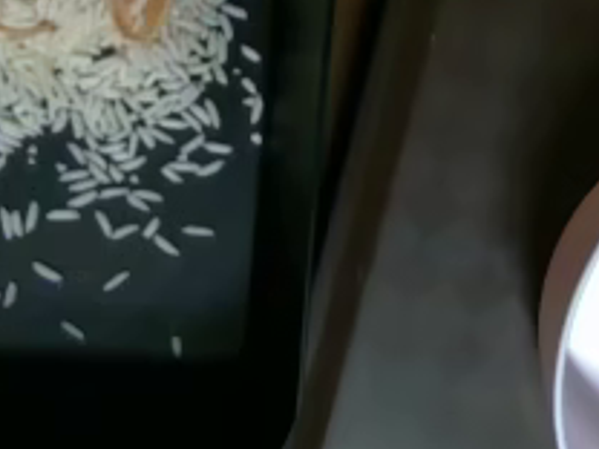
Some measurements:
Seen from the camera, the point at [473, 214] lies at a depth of 22.7 cm.
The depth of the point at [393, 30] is 21.5 cm.
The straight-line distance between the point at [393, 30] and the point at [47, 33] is 7.5 cm.
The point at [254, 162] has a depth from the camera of 22.0 cm.
